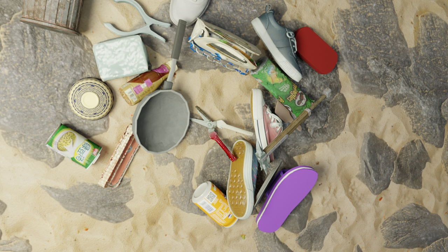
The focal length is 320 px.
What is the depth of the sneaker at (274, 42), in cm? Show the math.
Edge pixels: (258, 16), (301, 79)
Real size parallel to the image plane ~ 22.4 cm
Size in the image = sqrt((301 - 258)**2 + (79 - 16)**2) = 76 px
Depth = focal length * real size / size in the image = 320 * 22.4 / 76 = 94.3 cm
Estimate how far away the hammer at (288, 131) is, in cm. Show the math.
Edge pixels: (326, 87), (261, 169)
Real size parallel to the image plane ~ 30.5 cm
Size in the image = sqrt((326 - 261)**2 + (169 - 87)**2) = 105 px
Depth = focal length * real size / size in the image = 320 * 30.5 / 105 = 93.0 cm
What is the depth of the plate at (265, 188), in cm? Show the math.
Edge pixels: (282, 161), (252, 211)
Real size parallel to the image plane ~ 17.6 cm
Size in the image = sqrt((282 - 252)**2 + (211 - 161)**2) = 58 px
Depth = focal length * real size / size in the image = 320 * 17.6 / 58 = 97.1 cm
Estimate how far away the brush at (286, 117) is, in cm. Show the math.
Edge pixels: (275, 105), (300, 130)
Real size parallel to the image plane ~ 11.5 cm
Size in the image = sqrt((300 - 275)**2 + (130 - 105)**2) = 35 px
Depth = focal length * real size / size in the image = 320 * 11.5 / 35 = 105.1 cm
